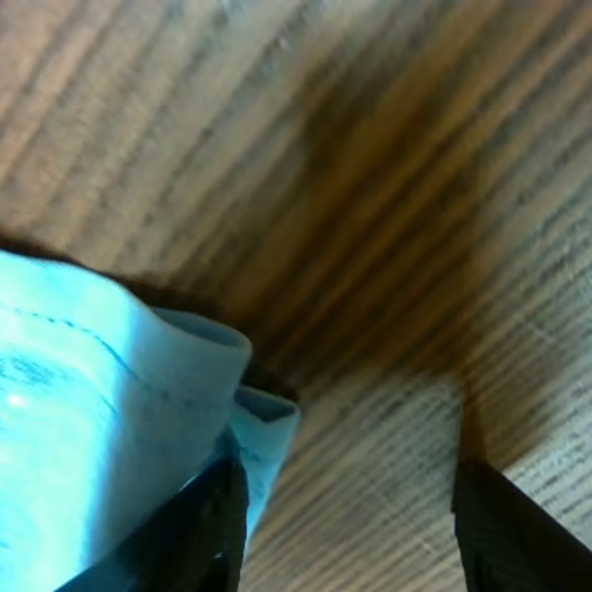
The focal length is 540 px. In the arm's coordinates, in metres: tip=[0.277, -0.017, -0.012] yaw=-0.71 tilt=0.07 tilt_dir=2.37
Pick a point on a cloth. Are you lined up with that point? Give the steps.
Cloth: pixel (38, 400)
Spot straight below the gripper: (350, 478)
Error right in the image ≈ -0.056 m
Error up in the image ≈ 0.014 m
Image right, in the arm's axes = (cos(yaw), sin(yaw)) = (cos(-0.71), sin(-0.71)) = (0.758, -0.652)
Image up, in the arm's axes = (-sin(yaw), cos(yaw)) = (0.652, 0.758)
Move = error right · image right + error up · image up = -0.056 · (0.758, -0.652) + 0.014 · (0.652, 0.758) = (-0.033, 0.047) m
Target = tip + move = (0.277, -0.017) + (-0.033, 0.047) = (0.244, 0.030) m
Length of the move = √((-0.033)² + 0.047²) = 0.057 m
Lined up (within 0.02 m)? 0.057 ≥ 0.02, so no
